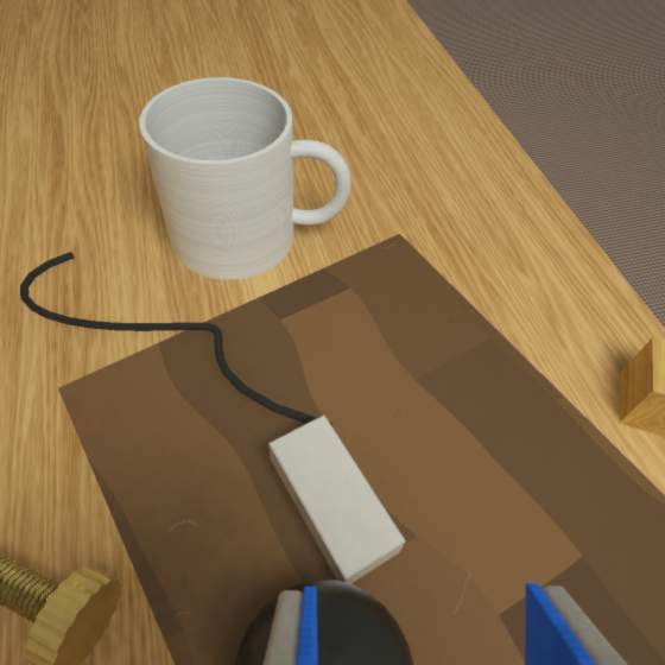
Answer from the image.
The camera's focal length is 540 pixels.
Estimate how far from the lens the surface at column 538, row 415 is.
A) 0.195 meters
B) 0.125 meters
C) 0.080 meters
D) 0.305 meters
D)
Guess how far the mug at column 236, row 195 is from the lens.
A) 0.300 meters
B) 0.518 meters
A)
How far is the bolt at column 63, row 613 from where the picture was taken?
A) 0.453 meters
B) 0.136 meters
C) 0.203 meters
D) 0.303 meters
C)
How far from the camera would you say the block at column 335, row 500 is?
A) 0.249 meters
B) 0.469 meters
A)
